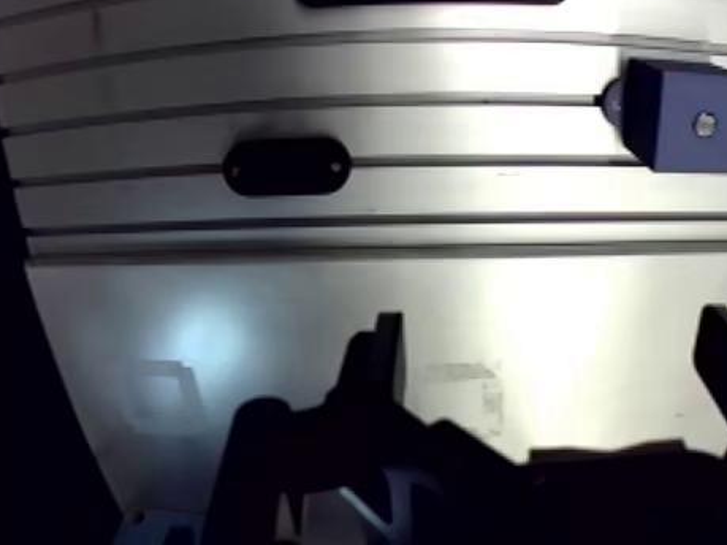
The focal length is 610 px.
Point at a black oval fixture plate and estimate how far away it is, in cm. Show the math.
Pixel: (300, 165)
Edge pixels: (287, 140), (287, 195)
Size in the image = 195 - 140 = 55 px
Actual size ≈ 4.4 cm
Distance = focal length × actual size / size in the image = 610 × 4.4 / 55 = 48.8 cm
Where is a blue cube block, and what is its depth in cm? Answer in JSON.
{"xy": [685, 103], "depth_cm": 39.6}
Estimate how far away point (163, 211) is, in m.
0.483
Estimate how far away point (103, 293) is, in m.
0.500
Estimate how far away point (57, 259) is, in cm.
49.1
